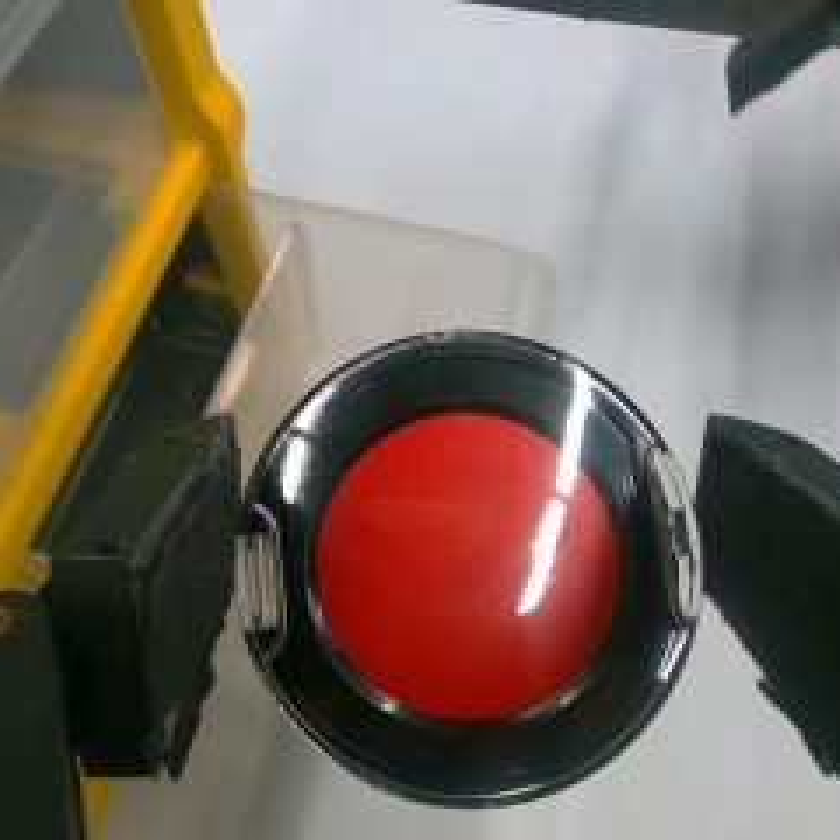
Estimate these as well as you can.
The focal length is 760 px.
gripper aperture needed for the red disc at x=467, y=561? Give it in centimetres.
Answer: 3.4cm
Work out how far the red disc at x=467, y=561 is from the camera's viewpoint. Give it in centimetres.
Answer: 8.5cm
